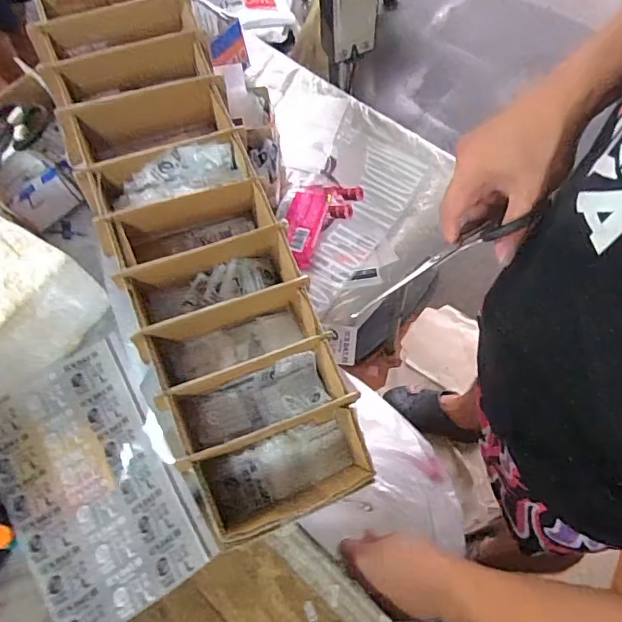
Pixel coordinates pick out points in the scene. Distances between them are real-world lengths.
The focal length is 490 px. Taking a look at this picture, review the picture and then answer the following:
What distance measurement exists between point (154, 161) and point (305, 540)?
424 mm

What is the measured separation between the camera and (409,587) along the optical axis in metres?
0.47

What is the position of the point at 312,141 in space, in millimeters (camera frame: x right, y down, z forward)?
(2, -239, 683)

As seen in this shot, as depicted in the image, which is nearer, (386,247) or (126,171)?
(126,171)

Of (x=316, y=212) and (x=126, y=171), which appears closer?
(x=126, y=171)

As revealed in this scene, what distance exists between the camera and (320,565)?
1.583ft

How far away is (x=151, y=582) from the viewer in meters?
0.45

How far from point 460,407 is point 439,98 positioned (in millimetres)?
1228

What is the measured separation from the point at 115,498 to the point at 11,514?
3.81 inches

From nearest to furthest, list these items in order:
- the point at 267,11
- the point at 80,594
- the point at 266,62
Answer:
the point at 80,594 → the point at 266,62 → the point at 267,11

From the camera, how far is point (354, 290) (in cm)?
57.4

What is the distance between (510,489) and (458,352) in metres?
0.79

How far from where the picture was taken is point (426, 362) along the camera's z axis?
136.4 cm

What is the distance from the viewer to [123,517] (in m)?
0.48

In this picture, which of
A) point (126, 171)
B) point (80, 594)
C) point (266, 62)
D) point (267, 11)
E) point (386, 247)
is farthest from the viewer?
point (267, 11)

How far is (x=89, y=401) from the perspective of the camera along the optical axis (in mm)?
524

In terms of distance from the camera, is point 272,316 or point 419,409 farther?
point 419,409

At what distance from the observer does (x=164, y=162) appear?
0.52 m

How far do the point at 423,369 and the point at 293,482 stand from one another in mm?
922

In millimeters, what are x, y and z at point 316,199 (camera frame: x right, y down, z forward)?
(8, -144, 627)

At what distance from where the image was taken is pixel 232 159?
0.54m

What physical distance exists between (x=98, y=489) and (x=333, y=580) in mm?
248

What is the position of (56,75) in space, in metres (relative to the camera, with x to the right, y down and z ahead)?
(-0.272, -0.253, 0.524)
